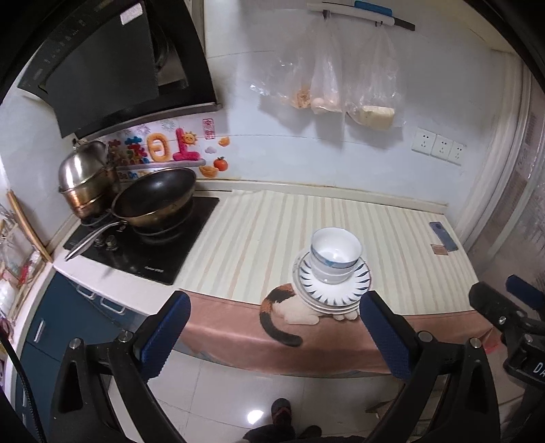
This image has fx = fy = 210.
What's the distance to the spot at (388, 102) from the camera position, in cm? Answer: 44.0 centimeters
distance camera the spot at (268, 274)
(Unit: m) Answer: 0.540 meters
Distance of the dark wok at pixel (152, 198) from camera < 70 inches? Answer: yes
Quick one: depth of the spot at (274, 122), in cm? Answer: 62.9 centimeters
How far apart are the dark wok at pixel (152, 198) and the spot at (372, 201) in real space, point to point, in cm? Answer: 84.6 centimeters
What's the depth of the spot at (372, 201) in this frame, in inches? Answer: 30.1 inches
